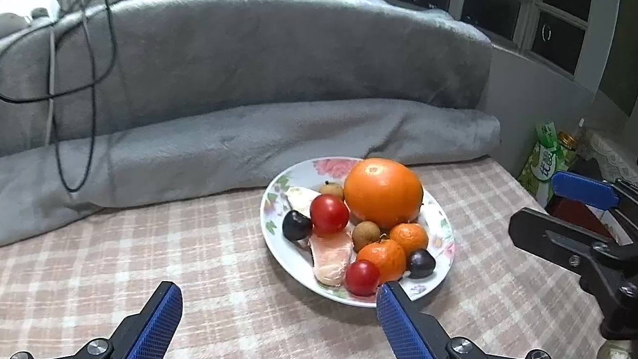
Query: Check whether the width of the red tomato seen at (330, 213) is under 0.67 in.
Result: no
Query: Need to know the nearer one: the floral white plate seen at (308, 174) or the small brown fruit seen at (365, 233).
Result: The small brown fruit, it seems.
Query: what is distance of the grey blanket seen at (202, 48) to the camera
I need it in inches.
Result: Depth: 10.4 in.
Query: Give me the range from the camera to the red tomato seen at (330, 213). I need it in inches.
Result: It's 9.1 in away.
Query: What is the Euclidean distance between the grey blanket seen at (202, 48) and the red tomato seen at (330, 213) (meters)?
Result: I'd say 0.202 m.
